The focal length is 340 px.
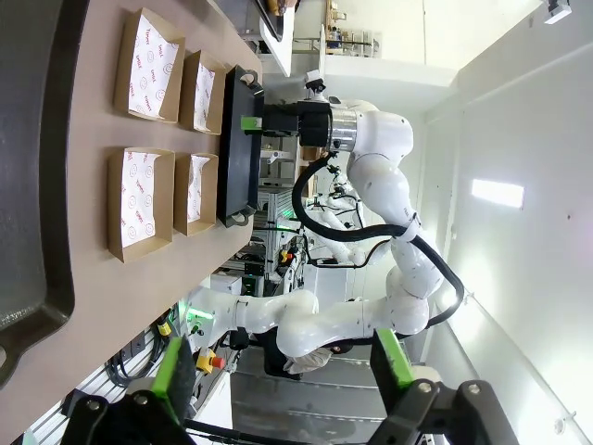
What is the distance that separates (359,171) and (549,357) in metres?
2.38

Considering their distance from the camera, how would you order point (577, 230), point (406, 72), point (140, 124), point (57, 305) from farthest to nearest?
1. point (406, 72)
2. point (577, 230)
3. point (140, 124)
4. point (57, 305)

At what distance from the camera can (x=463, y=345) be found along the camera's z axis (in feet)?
10.76

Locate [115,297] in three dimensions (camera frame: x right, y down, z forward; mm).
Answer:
(-242, 94, 415)

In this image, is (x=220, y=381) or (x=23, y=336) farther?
(x=220, y=381)

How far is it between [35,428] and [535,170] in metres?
3.23

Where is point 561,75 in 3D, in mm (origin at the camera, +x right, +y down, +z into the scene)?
(2092, -1188, 1787)

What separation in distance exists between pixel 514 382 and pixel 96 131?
3.16 metres

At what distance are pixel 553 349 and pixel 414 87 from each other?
3792mm

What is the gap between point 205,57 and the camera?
0.57 m

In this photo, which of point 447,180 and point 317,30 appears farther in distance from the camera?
point 447,180

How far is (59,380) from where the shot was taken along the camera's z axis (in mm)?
294

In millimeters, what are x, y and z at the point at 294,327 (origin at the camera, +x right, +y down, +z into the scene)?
(10, 277, 918)

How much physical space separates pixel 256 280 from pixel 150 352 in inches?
84.05

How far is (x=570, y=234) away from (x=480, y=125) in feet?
6.36

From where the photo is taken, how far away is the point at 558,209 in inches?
77.23

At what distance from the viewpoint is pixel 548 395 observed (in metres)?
1.71

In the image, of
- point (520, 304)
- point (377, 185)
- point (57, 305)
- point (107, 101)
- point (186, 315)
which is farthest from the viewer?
point (520, 304)

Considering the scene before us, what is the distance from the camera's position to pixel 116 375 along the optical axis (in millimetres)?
610

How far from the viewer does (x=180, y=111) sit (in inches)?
21.30

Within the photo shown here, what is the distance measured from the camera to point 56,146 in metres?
0.26

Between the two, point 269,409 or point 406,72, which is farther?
point 406,72

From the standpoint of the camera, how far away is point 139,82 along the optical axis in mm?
409
